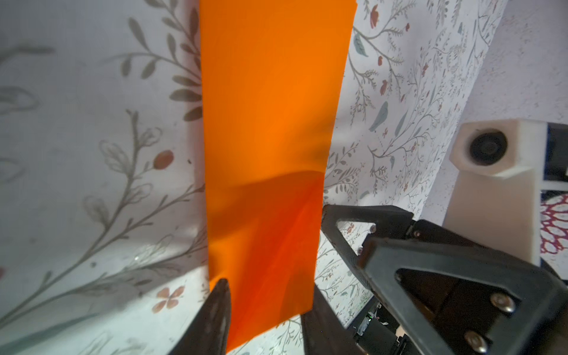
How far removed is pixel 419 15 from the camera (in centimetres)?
17.0

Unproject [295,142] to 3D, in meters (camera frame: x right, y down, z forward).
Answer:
(0.015, -0.017, 0.110)

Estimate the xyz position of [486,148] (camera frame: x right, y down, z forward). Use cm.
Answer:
(13.8, -1.6, 12.5)

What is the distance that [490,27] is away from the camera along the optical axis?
359mm

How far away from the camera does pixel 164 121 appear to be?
7.1 centimetres

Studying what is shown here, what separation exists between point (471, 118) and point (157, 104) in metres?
0.695

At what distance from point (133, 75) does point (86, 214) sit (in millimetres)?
45

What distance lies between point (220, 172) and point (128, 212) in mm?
37

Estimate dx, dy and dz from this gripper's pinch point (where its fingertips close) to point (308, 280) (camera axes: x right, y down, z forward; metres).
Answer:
(0.019, -0.006, -0.004)

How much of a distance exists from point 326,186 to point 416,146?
0.754 ft

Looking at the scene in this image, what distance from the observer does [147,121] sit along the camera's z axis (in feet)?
0.222

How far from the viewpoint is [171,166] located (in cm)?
7.7

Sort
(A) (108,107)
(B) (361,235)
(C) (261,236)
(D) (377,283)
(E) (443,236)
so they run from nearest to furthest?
(A) (108,107)
(D) (377,283)
(C) (261,236)
(E) (443,236)
(B) (361,235)

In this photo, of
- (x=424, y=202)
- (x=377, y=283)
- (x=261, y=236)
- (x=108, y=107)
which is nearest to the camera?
(x=108, y=107)

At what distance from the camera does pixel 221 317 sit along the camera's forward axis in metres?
0.075

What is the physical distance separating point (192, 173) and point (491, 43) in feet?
2.097

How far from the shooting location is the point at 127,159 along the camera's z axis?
67mm

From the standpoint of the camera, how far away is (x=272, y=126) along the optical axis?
0.321 feet

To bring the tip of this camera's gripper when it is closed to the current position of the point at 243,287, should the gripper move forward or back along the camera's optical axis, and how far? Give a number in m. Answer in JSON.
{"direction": "forward", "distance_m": 0.021}

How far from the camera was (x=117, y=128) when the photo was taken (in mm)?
63

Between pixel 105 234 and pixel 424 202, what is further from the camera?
pixel 424 202

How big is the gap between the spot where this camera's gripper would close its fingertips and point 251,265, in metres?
0.023

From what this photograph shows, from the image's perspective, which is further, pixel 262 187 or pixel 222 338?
pixel 262 187

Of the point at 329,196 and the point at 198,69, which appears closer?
the point at 198,69

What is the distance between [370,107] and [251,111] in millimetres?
125

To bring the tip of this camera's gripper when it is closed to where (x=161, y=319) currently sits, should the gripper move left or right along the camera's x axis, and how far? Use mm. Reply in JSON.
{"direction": "left", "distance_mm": 51}

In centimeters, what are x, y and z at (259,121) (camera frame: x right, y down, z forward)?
(-0.4, -2.4, 9.3)
